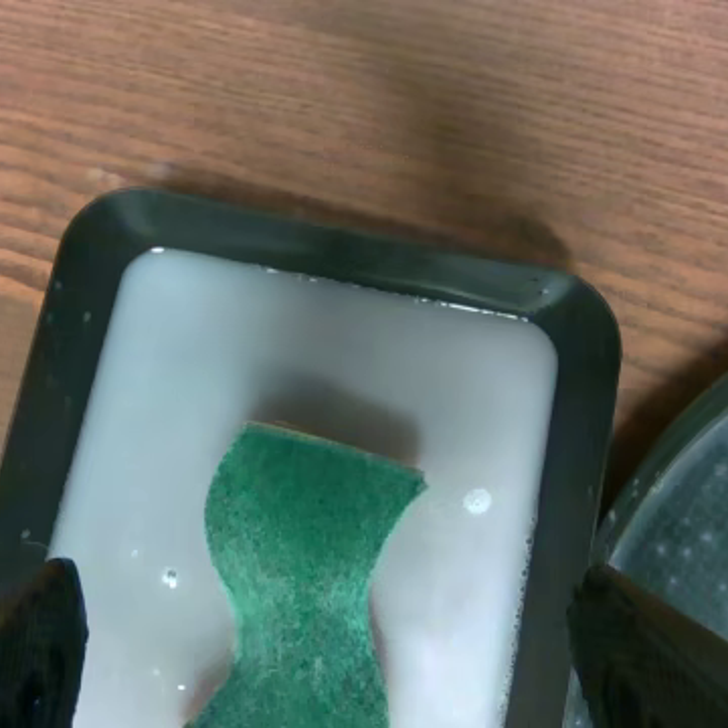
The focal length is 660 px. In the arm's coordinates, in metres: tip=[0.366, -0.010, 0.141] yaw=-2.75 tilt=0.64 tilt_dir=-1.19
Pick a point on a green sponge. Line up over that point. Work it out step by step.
Green sponge: at (306, 567)
Spot straight below the gripper: (322, 537)
Error right in the picture ≈ -0.005 m
Error up in the picture ≈ -0.010 m
Picture right, in the arm's axes = (cos(yaw), sin(yaw)) = (cos(-2.75), sin(-2.75)) = (-0.924, -0.382)
Picture up, in the arm's axes = (-sin(yaw), cos(yaw)) = (0.382, -0.924)
Move = error right · picture right + error up · picture up = -0.005 · (-0.924, -0.382) + (-0.010) · (0.382, -0.924) = (0.001, 0.011) m
New position = tip + move = (0.366, -0.010) + (0.001, 0.011) = (0.367, 0.001) m
Distance to move = √(0.001² + 0.011²) = 0.011 m
Lined up before the move (within 0.02 m)? 0.011 < 0.02, so yes
